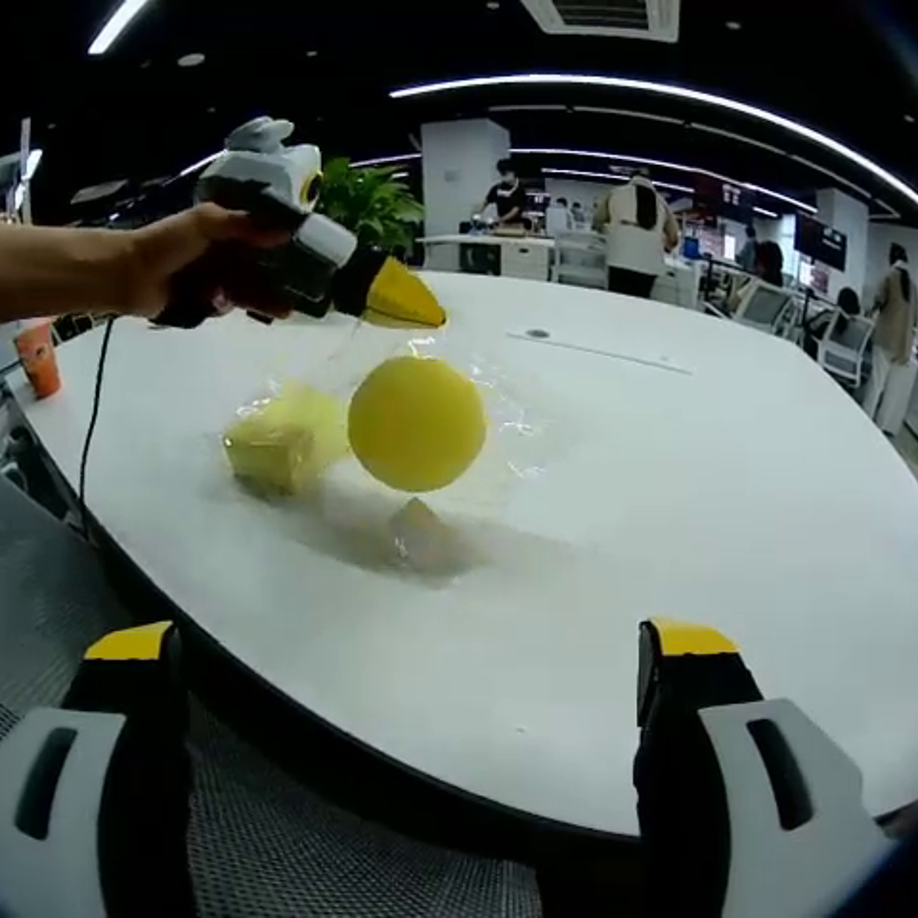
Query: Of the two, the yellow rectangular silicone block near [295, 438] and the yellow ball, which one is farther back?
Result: The more distant is the yellow rectangular silicone block.
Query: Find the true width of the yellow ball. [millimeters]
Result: It measures about 79 mm.
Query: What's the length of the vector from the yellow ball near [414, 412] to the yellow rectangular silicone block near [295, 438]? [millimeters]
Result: Roughly 112 mm in a straight line.
